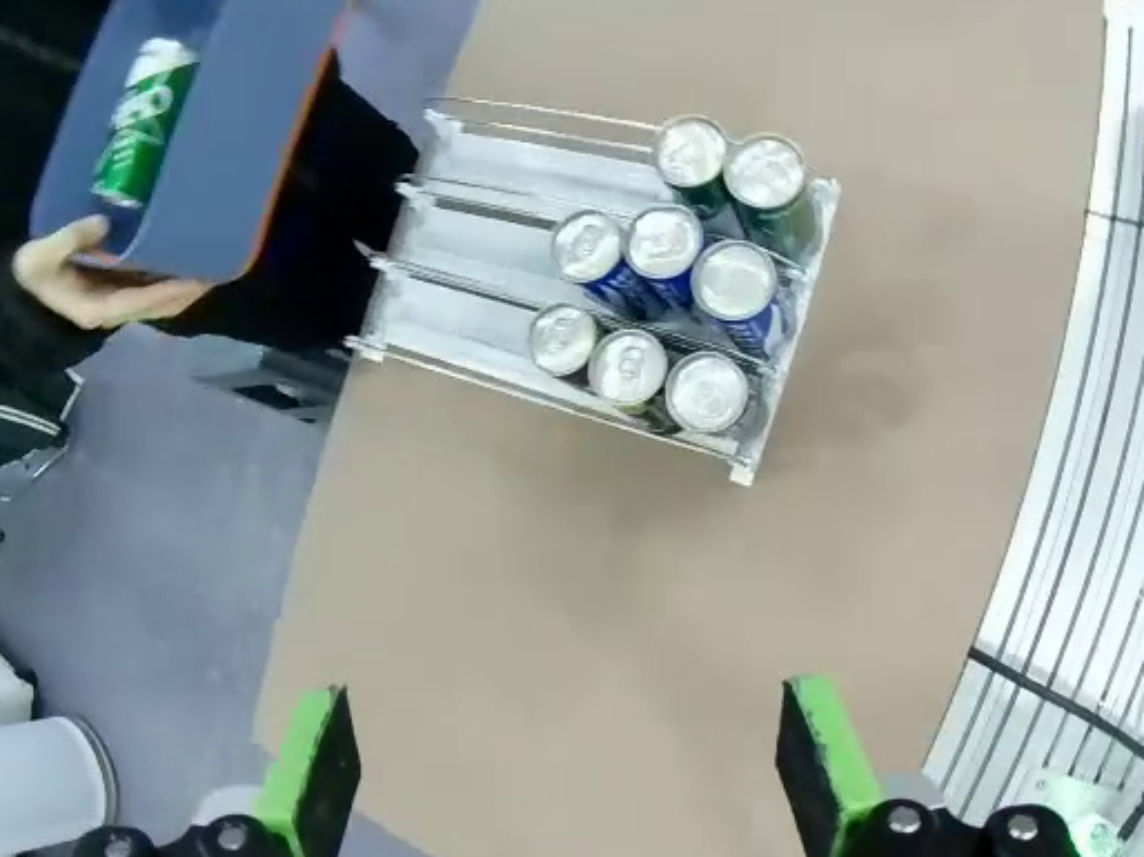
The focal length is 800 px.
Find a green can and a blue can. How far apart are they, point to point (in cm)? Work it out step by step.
Green can: pixel (766, 174), depth ≈ 47.8 cm
Blue can: pixel (735, 274), depth ≈ 48.0 cm
Gap across the image ≈ 7.0 cm
Depth gap = 48.0 − 47.8 = 0.2 cm
Distance = √(gap across the image² + depth gap²) = √(7.0² + 0.2²) = 7.0 cm
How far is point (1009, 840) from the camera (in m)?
0.086
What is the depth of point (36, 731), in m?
1.885
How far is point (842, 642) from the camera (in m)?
0.574
